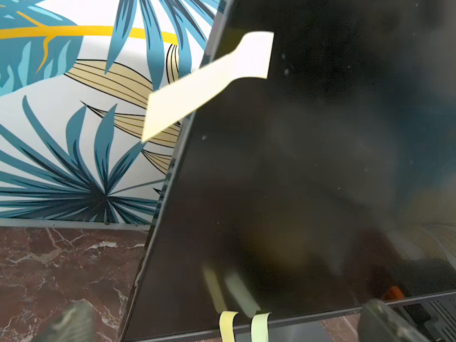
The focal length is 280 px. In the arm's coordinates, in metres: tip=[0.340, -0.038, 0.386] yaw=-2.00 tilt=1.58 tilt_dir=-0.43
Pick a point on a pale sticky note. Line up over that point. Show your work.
Pale sticky note: pixel (172, 102)
Going straight down, the gripper lands: below the image
Offset right in the image ≈ -0.037 m
Offset up in the image ≈ 0.023 m
Image right, in the arm's axes = (cos(yaw), sin(yaw)) = (cos(-2.00), sin(-2.00)) = (-0.416, -0.909)
Image up, in the arm's axes = (-sin(yaw), cos(yaw)) = (0.909, -0.416)
Move = offset right × image right + offset up × image up = -0.037 × (-0.416, -0.909) + 0.023 × (0.909, -0.416) = (0.036, 0.024) m
Target = tip + move = (0.340, -0.038) + (0.036, 0.024) = (0.376, -0.014) m
Length of the move = √(0.036² + 0.024²) = 0.043 m
Lined up to begin with (within 0.02 m)? 0.043 ≥ 0.02, so no
